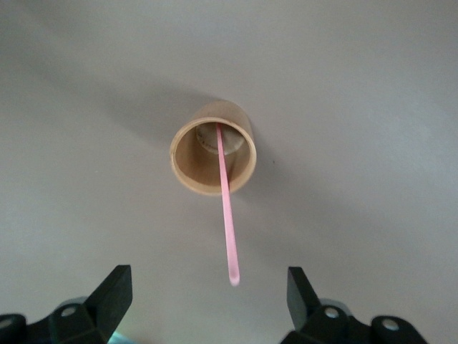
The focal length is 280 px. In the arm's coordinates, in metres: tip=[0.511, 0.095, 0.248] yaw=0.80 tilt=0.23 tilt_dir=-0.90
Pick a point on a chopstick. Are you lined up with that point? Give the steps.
Chopstick: pixel (227, 208)
Going straight down, the gripper lands at: (221, 195)
Error right in the image ≈ 0.006 m
Error up in the image ≈ -0.007 m
Image right, in the arm's axes = (cos(yaw), sin(yaw)) = (cos(0.80), sin(0.80)) = (0.697, 0.717)
Image up, in the arm's axes = (-sin(yaw), cos(yaw)) = (-0.717, 0.697)
Move = error right × image right + error up × image up = 0.006 × (0.697, 0.717) + (-0.007) × (-0.717, 0.697) = (0.009, -0.001) m
Goal = tip + move = (0.511, 0.095) + (0.009, -0.001) = (0.520, 0.094) m
Length of the move = √(0.009² + (-0.001)²) = 0.009 m
Lined up (within 0.02 m)? 0.009 < 0.02, so yes
